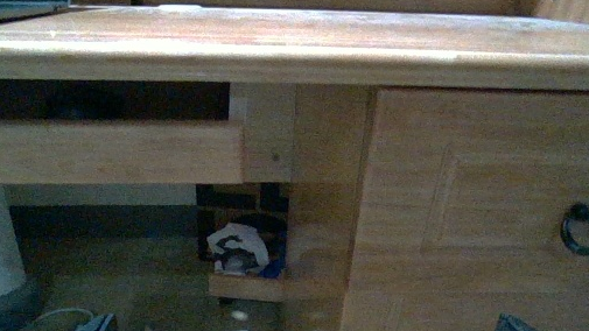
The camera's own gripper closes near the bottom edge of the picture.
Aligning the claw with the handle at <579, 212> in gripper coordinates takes 279 millimeters right and 127 millimeters down.
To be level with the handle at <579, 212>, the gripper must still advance 287 millimeters.
